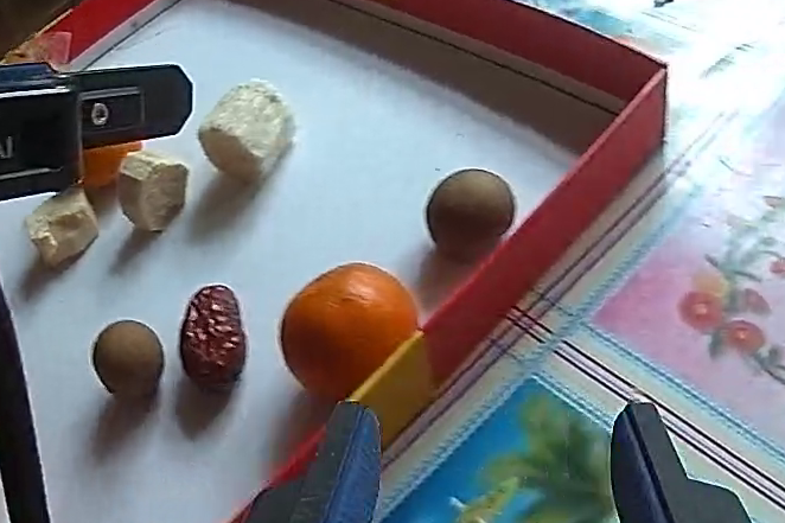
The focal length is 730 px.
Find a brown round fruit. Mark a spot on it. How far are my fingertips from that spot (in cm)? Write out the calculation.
Where the fingertips would meet: at (490, 443), depth ≈ 12.9 cm
Brown round fruit: at (467, 215), depth ≈ 20.0 cm
Forward = object depth − fingertip depth = 20.0 − 12.9 = 7.1 cm
Right of the fingertips ≈ -0.6 cm
Down from the fingertips ≈ -4.4 cm
Straight-line distance = √(forward² + right² + down²) = √(7.1² + (-0.6)² + (-4.4)²) = 8.4 cm
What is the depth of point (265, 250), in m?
0.22
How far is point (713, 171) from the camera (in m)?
0.23
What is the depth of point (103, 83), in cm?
15.0
